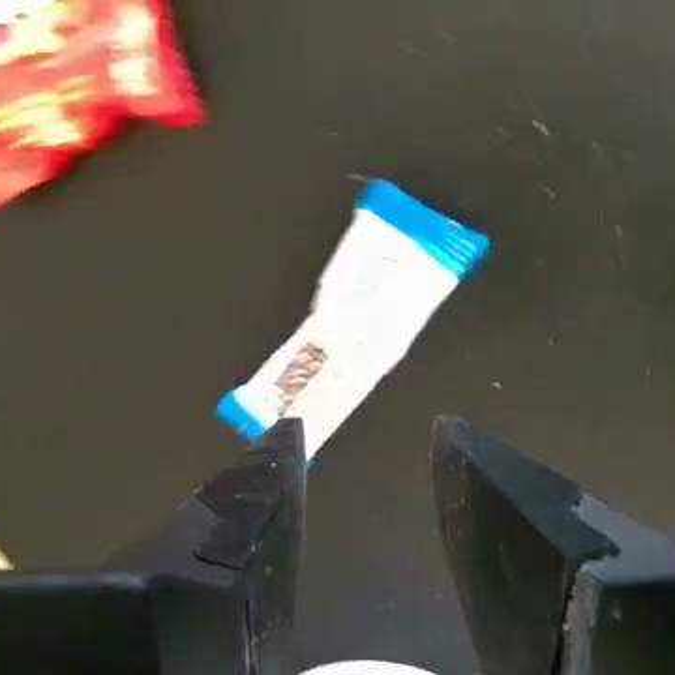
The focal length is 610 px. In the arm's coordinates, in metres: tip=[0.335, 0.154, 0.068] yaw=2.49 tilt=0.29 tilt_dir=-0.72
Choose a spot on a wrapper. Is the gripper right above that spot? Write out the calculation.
Wrapper: pixel (409, 252)
Going straight down, the gripper lands at: (427, 325)
Offset right in the picture ≈ -0.006 m
Offset up in the picture ≈ 0.021 m
Picture right, in the arm's axes = (cos(yaw), sin(yaw)) = (cos(2.49), sin(2.49)) = (-0.795, 0.606)
Picture up, in the arm's axes = (-sin(yaw), cos(yaw)) = (-0.606, -0.795)
Move = offset right × picture right + offset up × picture up = -0.006 × (-0.795, 0.606) + 0.021 × (-0.606, -0.795) = (-0.008, -0.020) m
Goal = tip + move = (0.335, 0.154) + (-0.008, -0.020) = (0.327, 0.134) m
Distance to move = √((-0.008)² + (-0.020)²) = 0.022 m
Lined up (within 0.02 m)? 0.022 ≥ 0.02, so no
